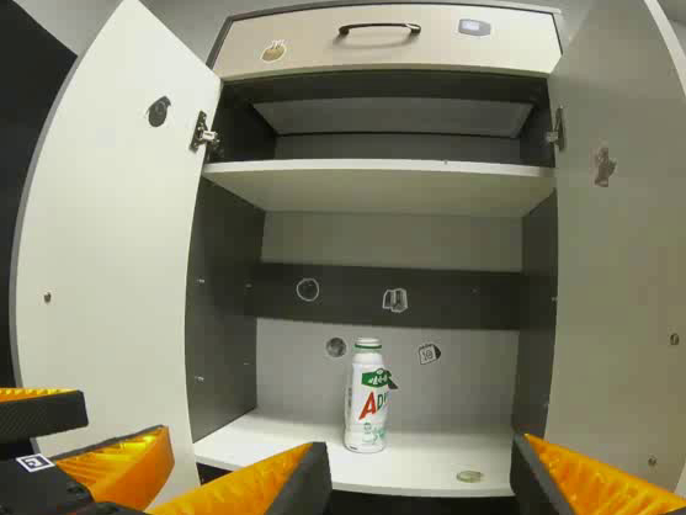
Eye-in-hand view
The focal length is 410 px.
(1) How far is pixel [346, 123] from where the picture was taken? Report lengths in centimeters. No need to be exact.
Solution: Close to 70 cm.
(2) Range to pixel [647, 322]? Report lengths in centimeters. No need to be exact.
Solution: It's roughly 21 cm from the lens.
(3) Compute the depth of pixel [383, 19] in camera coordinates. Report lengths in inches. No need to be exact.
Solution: Depth: 19 in.
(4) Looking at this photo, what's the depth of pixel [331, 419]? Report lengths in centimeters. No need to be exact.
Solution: About 69 cm from the camera.
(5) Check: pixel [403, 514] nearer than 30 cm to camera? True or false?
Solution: false
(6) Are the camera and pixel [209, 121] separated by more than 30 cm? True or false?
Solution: true
